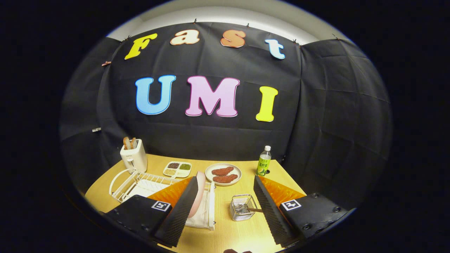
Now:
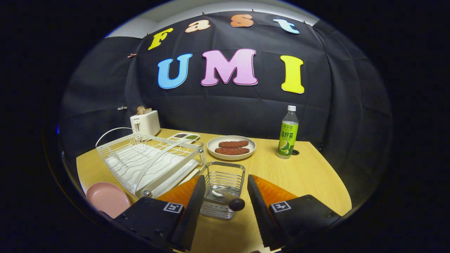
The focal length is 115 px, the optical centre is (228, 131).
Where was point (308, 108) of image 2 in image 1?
[274, 132]
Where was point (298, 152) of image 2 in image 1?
[269, 171]
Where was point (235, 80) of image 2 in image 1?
[217, 112]
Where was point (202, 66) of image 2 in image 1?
[186, 93]
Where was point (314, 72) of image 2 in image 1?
[285, 100]
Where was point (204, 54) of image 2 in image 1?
[189, 79]
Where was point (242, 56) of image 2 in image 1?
[226, 87]
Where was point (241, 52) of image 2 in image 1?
[226, 82]
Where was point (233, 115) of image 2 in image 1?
[215, 142]
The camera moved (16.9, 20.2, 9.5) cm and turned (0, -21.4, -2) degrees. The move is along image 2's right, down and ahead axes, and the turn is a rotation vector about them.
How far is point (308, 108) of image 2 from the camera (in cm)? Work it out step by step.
Match in image 1: (274, 132)
Lens distortion: too large to triangulate
Estimated depth ≈ 60.0 cm
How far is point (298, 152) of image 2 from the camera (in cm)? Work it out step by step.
Match in image 1: (269, 171)
Lens distortion: too large to triangulate
Estimated depth ≈ 42.2 cm
